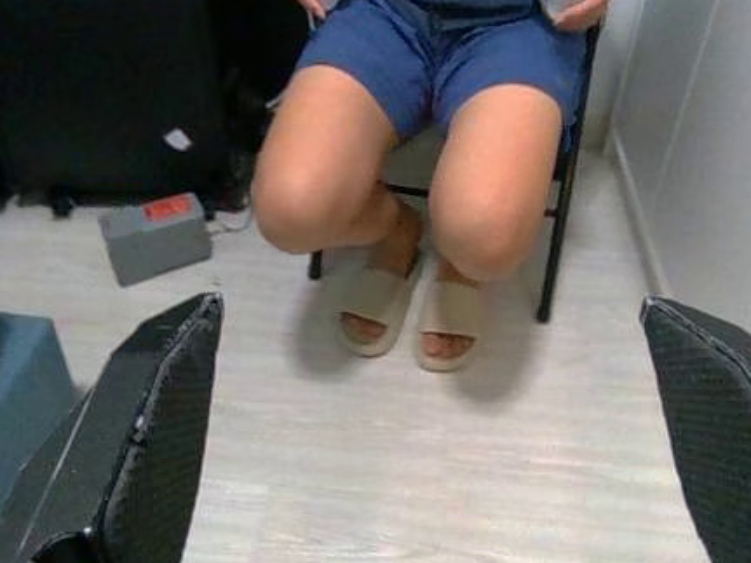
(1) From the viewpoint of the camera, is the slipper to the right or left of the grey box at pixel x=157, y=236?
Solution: right
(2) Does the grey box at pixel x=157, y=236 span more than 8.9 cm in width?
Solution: yes
